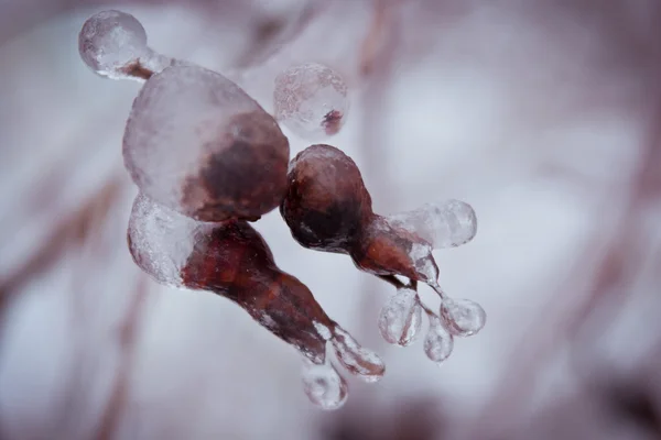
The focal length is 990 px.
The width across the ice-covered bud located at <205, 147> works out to 1.3 centimeters.
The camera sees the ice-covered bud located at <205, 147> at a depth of 7.1 centimeters.
